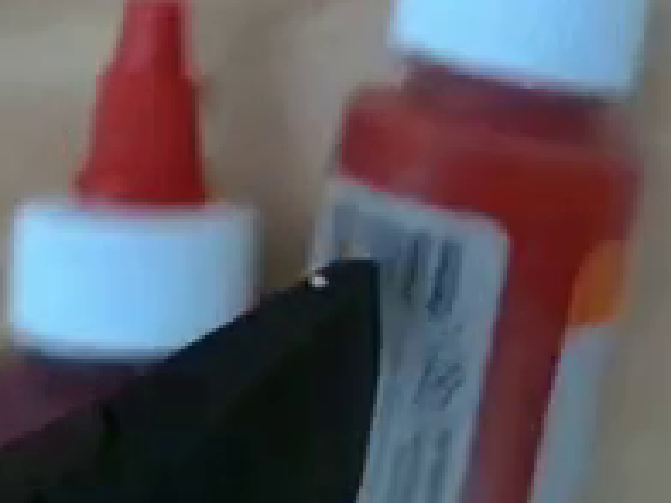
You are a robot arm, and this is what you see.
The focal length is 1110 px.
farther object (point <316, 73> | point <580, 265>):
Point <316, 73>.
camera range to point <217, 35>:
15.6 centimetres.
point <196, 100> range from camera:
15.9 centimetres.
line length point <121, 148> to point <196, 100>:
2.2 centimetres.
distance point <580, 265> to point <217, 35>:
6.4 centimetres.
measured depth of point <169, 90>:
14.0 centimetres.
